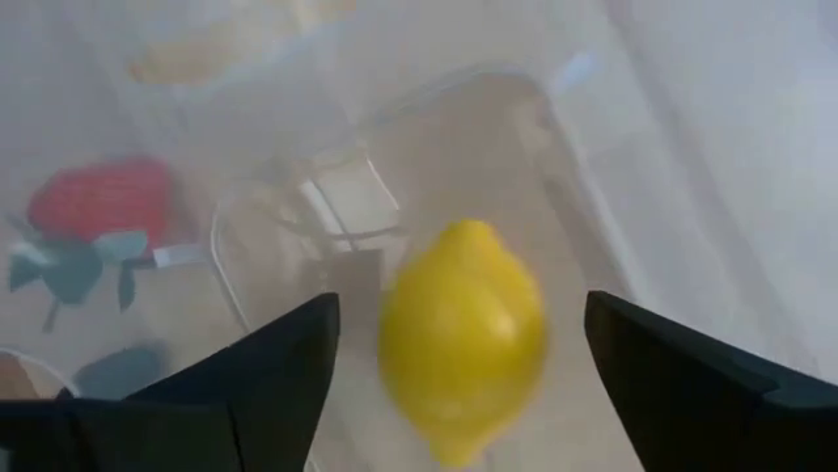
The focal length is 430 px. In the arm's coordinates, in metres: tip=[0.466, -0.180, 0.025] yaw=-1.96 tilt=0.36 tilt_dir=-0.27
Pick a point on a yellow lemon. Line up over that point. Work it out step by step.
Yellow lemon: at (464, 327)
Where the gripper would land: (466, 310)
Error right in the picture ≈ 0.000 m
Error up in the picture ≈ -0.004 m
Picture right, in the arm's axes = (cos(yaw), sin(yaw)) = (cos(-1.96), sin(-1.96)) = (-0.379, -0.925)
Picture up, in the arm's axes = (-sin(yaw), cos(yaw)) = (0.925, -0.379)
Move = error right × picture right + error up × picture up = 0.000 × (-0.379, -0.925) + (-0.004) × (0.925, -0.379) = (-0.004, 0.002) m
New position = tip + move = (0.466, -0.180) + (-0.004, 0.002) = (0.462, -0.178) m
Length of the move = √((-0.004)² + 0.002²) = 0.004 m
Already lined up (within 0.02 m)? 0.004 < 0.02, so yes
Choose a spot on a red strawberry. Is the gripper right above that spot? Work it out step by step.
Red strawberry: at (100, 198)
Where the gripper would land: (466, 310)
Error right in the picture ≈ -0.119 m
Error up in the picture ≈ 0.031 m
Picture right, in the arm's axes = (cos(yaw), sin(yaw)) = (cos(-1.96), sin(-1.96)) = (-0.379, -0.925)
Picture up, in the arm's axes = (-sin(yaw), cos(yaw)) = (0.925, -0.379)
Move = error right × picture right + error up × picture up = -0.119 × (-0.379, -0.925) + 0.031 × (0.925, -0.379) = (0.074, 0.098) m
New position = tip + move = (0.466, -0.180) + (0.074, 0.098) = (0.540, -0.082) m
Length of the move = √(0.074² + 0.098²) = 0.123 m
Lined up (within 0.02 m)? 0.123 ≥ 0.02, so no
